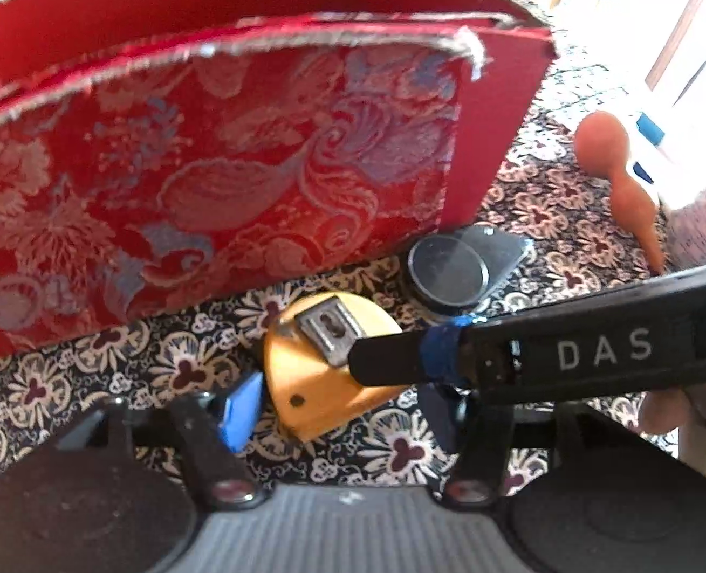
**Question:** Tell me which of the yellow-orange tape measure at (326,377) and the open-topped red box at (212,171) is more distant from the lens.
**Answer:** The yellow-orange tape measure

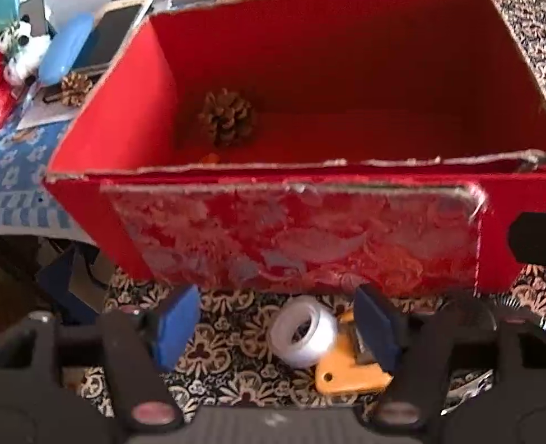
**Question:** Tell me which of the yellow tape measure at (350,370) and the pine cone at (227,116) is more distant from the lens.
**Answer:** The pine cone

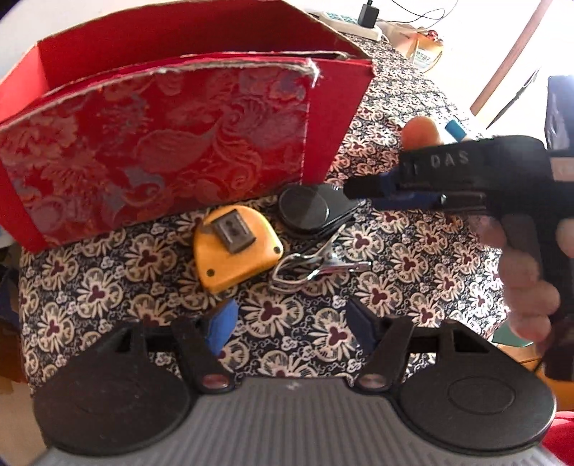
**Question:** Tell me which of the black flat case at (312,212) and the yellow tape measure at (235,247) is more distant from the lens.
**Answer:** The black flat case

